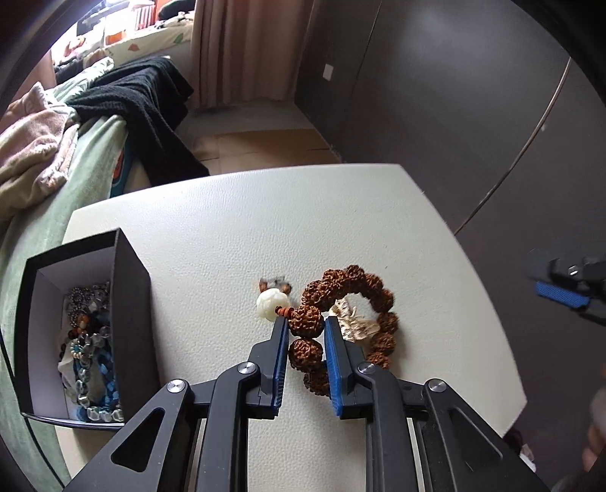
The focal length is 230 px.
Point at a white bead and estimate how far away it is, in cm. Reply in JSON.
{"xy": [272, 298], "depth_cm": 14.1}
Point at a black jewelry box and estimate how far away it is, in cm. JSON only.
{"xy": [104, 257], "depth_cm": 11.4}
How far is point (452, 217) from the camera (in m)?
0.56
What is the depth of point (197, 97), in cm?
102.9
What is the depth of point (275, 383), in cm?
7.3
